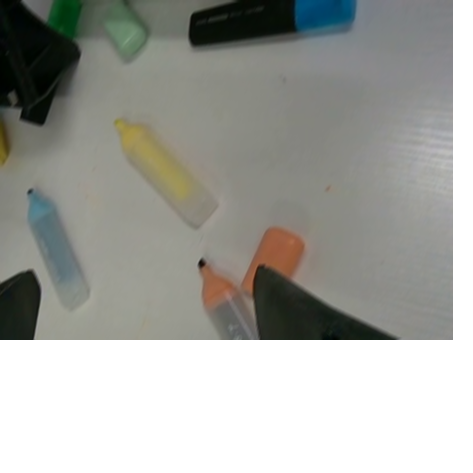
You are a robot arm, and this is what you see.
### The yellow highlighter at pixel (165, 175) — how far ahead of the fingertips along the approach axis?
0.133m.

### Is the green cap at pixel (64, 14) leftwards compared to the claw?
Yes.

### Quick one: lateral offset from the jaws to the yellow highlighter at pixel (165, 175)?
0.009m to the right.

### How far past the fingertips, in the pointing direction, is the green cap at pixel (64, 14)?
0.277m.

